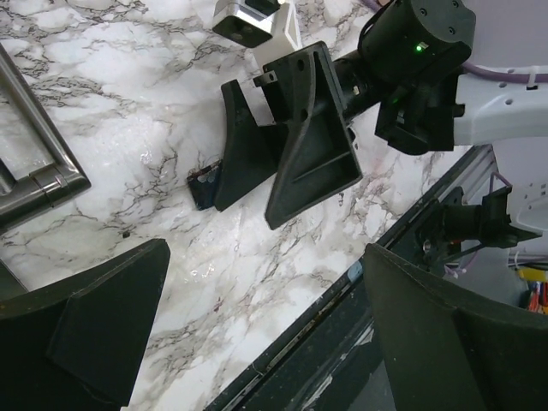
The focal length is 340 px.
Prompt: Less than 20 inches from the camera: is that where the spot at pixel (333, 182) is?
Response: yes

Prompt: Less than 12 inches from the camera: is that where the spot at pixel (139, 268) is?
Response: yes

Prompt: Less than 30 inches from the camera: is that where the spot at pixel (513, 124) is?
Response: yes

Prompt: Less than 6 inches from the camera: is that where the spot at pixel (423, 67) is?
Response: no

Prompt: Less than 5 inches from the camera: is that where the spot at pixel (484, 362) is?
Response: yes

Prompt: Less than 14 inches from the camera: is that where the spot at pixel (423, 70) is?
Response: yes

